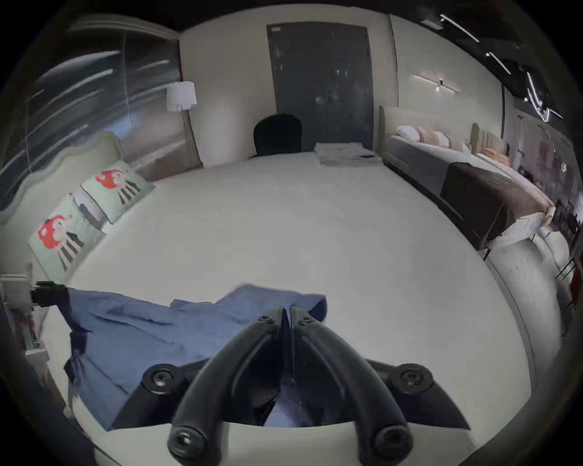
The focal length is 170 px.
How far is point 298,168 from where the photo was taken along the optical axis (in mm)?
750

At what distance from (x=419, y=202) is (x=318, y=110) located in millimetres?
2282

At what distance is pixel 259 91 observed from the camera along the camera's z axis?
71.54 inches

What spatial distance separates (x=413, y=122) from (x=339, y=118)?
1.140 metres

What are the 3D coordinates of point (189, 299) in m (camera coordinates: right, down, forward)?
(-0.183, 0.119, 0.262)

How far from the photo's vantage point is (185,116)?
182.9cm

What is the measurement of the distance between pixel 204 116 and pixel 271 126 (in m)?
1.339

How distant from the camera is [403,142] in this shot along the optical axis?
1644 mm

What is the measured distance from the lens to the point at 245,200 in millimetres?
543

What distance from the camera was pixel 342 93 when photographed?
1840 millimetres

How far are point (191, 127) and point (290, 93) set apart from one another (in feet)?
5.047

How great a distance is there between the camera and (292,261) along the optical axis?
31.9cm

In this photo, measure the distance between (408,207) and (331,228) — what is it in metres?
0.259

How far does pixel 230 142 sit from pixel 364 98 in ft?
6.875

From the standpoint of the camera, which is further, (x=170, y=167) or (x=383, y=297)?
(x=170, y=167)

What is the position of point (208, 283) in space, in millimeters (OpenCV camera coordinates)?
(-155, 92, 291)

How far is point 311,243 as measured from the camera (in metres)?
0.351

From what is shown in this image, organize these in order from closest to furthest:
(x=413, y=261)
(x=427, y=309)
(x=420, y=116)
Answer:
1. (x=427, y=309)
2. (x=413, y=261)
3. (x=420, y=116)

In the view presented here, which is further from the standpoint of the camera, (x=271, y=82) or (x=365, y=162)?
(x=271, y=82)

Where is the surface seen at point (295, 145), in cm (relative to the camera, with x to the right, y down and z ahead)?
(4.0, -82.1, 147.2)

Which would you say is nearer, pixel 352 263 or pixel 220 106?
pixel 352 263

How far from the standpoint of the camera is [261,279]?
0.959 feet

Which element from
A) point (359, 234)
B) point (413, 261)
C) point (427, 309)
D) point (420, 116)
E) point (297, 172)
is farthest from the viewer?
point (420, 116)
